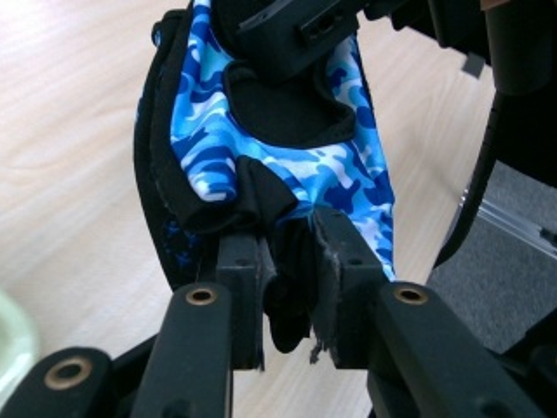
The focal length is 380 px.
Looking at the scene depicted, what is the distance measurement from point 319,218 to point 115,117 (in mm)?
240

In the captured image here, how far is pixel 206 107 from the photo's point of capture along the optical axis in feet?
0.311

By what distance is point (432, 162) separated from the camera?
330 millimetres

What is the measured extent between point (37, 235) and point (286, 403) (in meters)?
0.166

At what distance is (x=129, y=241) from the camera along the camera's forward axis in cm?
22.1

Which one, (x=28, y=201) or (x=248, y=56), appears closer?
(x=248, y=56)

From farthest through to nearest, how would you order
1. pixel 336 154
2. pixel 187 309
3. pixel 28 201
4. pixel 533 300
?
pixel 533 300, pixel 28 201, pixel 336 154, pixel 187 309

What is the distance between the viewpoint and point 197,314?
6.1 cm

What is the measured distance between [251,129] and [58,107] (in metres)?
0.239

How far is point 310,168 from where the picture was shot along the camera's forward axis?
0.099 m

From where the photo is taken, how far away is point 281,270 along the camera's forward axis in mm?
88

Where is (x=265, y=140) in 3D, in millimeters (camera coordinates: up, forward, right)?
(18, 99, -4)

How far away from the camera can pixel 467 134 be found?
36.5cm

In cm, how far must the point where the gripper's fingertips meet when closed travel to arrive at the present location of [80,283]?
14.4

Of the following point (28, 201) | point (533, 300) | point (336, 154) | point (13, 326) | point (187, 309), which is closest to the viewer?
point (187, 309)

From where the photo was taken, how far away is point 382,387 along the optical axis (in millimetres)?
68

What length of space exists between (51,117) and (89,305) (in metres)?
0.151

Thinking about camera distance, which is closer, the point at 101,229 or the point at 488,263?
the point at 101,229

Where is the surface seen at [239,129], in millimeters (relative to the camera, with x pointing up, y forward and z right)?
(20, 96, -10)

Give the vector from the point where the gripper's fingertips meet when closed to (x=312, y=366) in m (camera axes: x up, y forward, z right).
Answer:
(-0.077, 0.091, 0.016)

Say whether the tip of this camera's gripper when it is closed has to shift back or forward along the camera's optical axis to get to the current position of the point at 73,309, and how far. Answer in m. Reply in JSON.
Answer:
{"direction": "forward", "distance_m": 0.077}

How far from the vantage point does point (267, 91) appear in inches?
4.40

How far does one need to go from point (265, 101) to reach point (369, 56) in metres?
0.342

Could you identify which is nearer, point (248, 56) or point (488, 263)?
point (248, 56)

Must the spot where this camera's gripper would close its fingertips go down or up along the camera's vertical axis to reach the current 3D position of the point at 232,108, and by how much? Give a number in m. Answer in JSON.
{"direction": "up", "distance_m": 0.033}

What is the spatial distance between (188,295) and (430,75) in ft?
1.377

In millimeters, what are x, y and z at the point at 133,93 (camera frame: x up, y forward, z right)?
(93, 296, -117)
